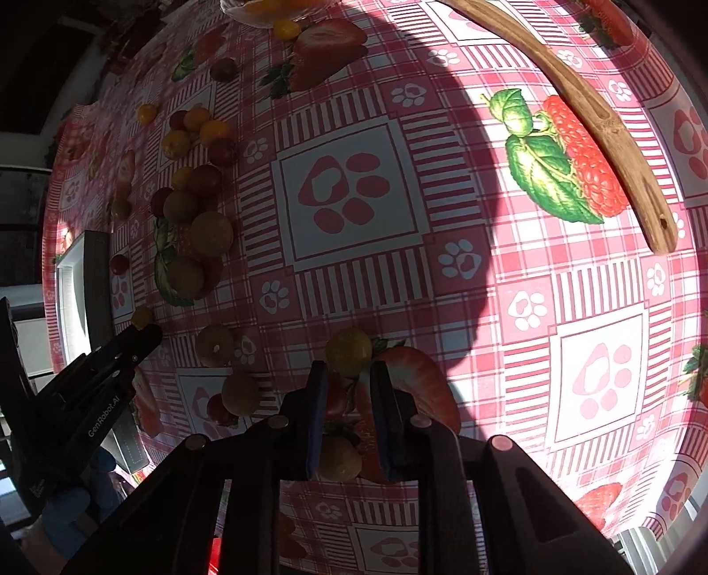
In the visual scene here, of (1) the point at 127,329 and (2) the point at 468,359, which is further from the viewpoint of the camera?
(1) the point at 127,329

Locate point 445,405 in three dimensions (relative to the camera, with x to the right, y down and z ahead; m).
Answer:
(0.049, 0.051, 0.122)

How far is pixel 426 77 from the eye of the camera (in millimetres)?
110

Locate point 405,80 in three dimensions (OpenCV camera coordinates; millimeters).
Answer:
(33, -125, 114)

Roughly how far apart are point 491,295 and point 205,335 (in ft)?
0.50

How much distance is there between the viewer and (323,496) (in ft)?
0.49

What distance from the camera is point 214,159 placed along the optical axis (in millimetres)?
142

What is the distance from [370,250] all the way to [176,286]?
0.388ft

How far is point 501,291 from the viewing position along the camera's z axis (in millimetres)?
110

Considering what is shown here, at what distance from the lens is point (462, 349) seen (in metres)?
0.12

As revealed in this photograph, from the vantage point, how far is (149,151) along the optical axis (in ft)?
0.62

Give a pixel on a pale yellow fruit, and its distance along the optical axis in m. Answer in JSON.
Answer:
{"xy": [338, 458], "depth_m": 0.123}

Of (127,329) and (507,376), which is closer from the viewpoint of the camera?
(507,376)

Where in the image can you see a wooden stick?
(610,132)

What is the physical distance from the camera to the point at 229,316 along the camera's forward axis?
0.523 feet

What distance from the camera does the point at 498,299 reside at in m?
0.11

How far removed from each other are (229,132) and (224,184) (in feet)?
0.14

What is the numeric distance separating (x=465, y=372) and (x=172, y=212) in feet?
0.65

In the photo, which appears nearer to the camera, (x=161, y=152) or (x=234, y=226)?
(x=234, y=226)
